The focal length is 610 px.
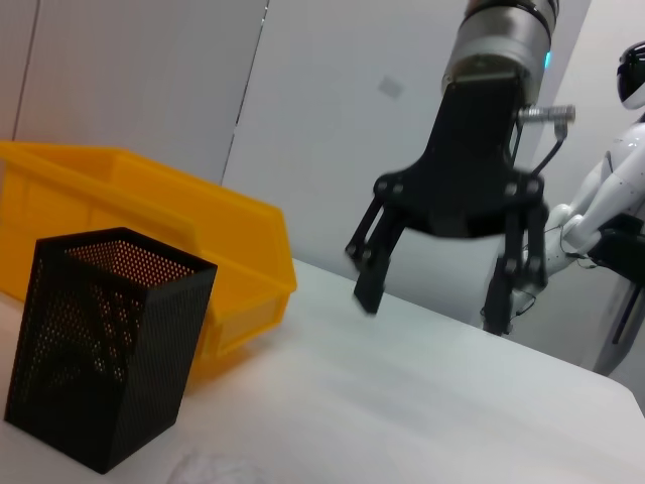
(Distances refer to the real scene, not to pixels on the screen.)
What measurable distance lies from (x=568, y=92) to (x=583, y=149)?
0.724 ft

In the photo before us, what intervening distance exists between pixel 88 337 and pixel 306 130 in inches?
22.71

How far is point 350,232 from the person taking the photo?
857 mm

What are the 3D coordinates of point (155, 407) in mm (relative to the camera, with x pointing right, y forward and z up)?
(-93, 359, -95)

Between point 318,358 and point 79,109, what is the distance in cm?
31.4

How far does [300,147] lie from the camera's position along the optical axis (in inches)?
33.60

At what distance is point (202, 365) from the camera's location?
47.8 centimetres

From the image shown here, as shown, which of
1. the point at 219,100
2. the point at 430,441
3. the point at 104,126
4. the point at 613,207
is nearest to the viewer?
the point at 430,441

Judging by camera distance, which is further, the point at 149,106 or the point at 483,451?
the point at 149,106

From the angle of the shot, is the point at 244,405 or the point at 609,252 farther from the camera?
the point at 609,252

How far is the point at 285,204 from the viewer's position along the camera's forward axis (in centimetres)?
87.2

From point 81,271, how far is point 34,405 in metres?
0.085

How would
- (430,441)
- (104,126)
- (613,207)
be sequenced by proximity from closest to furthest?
(430,441) < (104,126) < (613,207)

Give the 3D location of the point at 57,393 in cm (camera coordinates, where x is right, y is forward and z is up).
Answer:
(-13.7, 33.0, -8.0)

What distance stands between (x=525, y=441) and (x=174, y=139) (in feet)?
1.629

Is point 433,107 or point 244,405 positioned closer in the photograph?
point 244,405

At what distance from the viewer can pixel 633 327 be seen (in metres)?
1.850

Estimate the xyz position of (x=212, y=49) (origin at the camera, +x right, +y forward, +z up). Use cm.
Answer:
(-12.4, 74.0, 23.3)

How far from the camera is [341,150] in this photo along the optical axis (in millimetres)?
842

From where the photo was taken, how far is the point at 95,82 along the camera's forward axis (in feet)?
1.866

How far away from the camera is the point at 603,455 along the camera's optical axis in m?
0.538

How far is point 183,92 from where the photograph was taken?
71.4 cm

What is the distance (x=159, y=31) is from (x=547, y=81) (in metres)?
0.468
